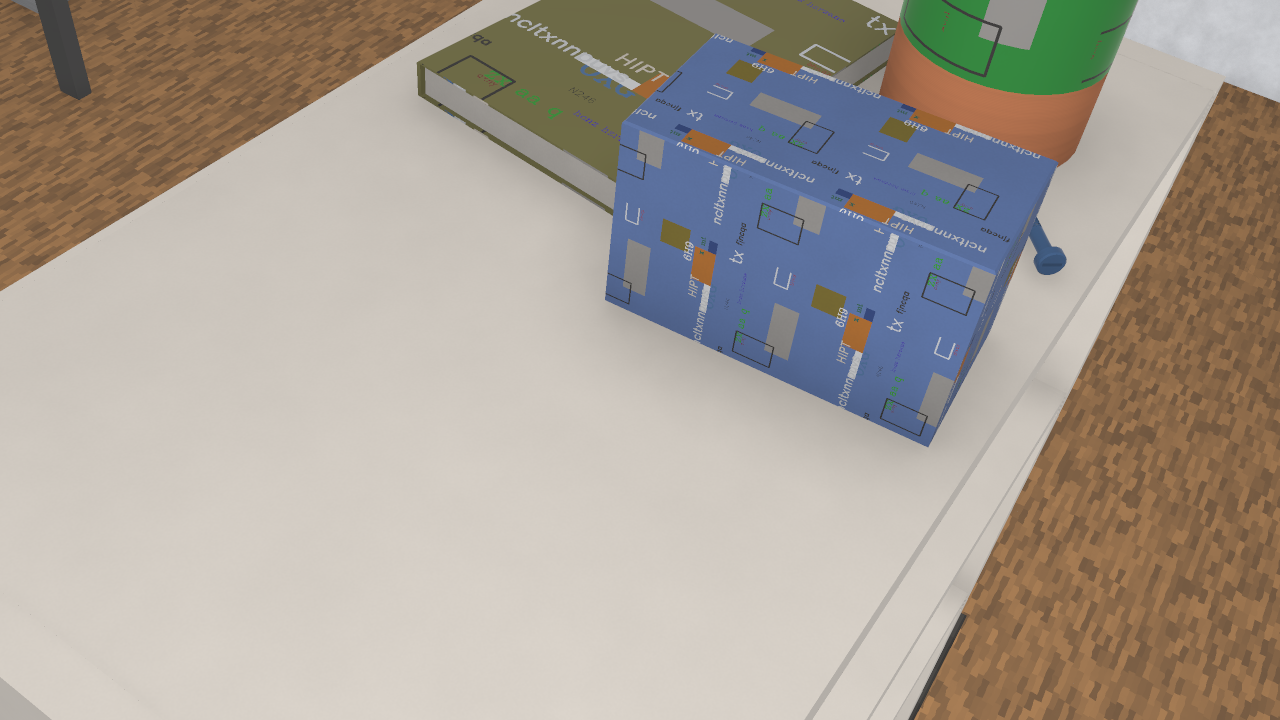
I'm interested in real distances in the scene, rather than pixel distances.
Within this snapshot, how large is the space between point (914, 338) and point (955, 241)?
0.117 ft

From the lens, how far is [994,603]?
198.7 centimetres

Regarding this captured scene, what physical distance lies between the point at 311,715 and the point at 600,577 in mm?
88

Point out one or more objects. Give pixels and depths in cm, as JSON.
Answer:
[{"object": "box", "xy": [819, 231], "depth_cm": 37.8}]

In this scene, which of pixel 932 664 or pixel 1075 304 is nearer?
pixel 1075 304

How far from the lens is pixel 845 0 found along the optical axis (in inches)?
22.60

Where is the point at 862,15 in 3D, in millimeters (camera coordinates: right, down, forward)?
(100, -155, 566)

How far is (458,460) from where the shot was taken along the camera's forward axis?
0.390 meters

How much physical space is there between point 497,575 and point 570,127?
0.648 ft

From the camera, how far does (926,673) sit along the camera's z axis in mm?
952

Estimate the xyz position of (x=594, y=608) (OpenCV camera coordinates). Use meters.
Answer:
(-0.013, 0.070, 0.357)

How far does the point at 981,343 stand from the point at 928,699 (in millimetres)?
1542

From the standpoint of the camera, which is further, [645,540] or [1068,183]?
[1068,183]

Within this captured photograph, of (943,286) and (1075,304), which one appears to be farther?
(1075,304)

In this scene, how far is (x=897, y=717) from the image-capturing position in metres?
1.006

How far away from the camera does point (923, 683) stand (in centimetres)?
96.1

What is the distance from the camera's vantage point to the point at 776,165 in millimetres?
381

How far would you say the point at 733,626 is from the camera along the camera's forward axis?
357 millimetres
